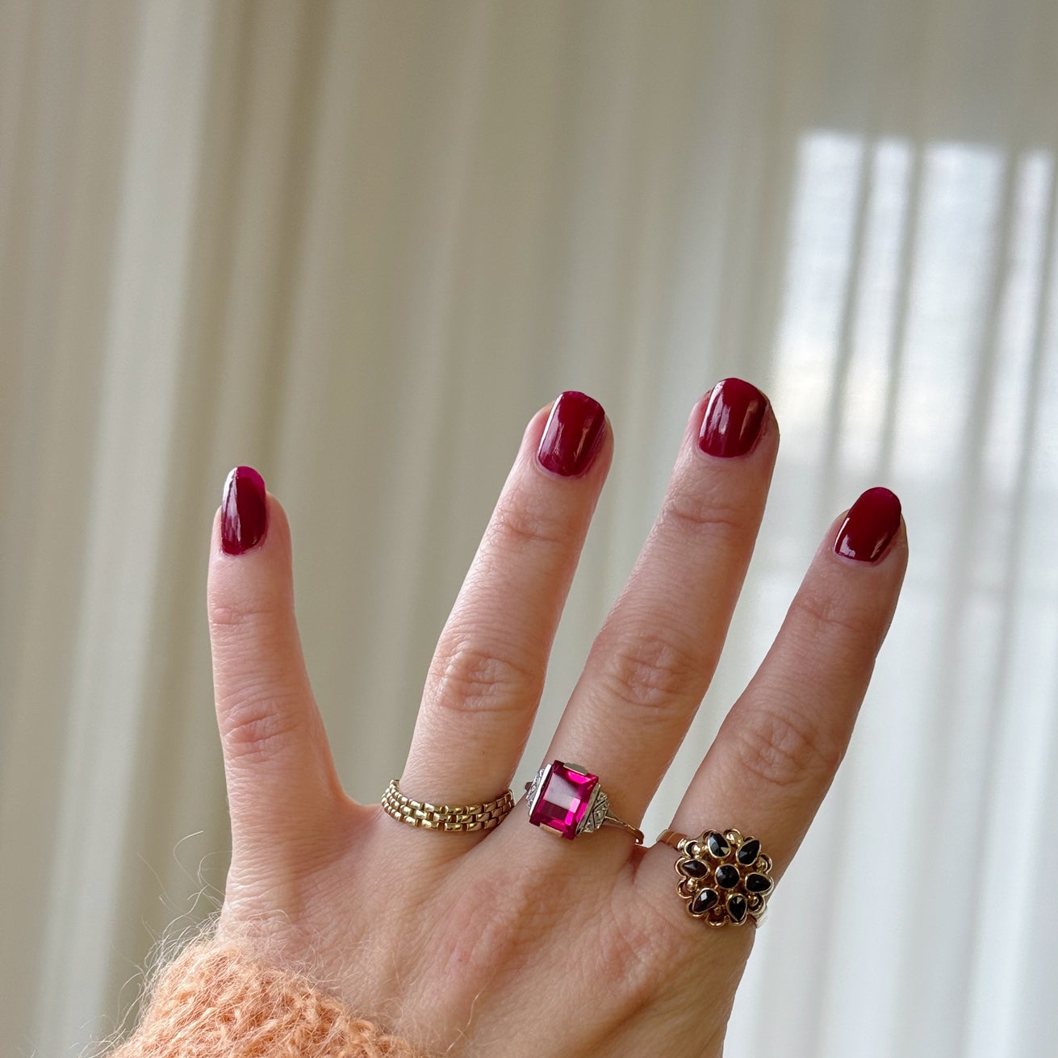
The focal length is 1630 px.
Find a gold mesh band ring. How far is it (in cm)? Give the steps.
Pixel: (445, 812)
Edges: (381, 804), (506, 815)
Apparent size = √((506 - 381)² + (815 - 804)²) = 125 px
Actual size ≈ 2.0 cm
Distance = focal length · actual size / apparent size = 1630 · 2.0 / 125 = 26.1 cm
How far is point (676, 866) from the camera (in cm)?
25.8
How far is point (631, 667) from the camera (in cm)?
26.6
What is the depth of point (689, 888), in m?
0.255
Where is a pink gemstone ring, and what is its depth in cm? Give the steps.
Pixel: (571, 802)
Edges: (528, 784), (642, 837)
Apparent size = √((642 - 528)² + (837 - 784)²) = 126 px
Actual size ≈ 2.0 cm
Distance = focal length · actual size / apparent size = 1630 · 2.0 / 126 = 25.9 cm
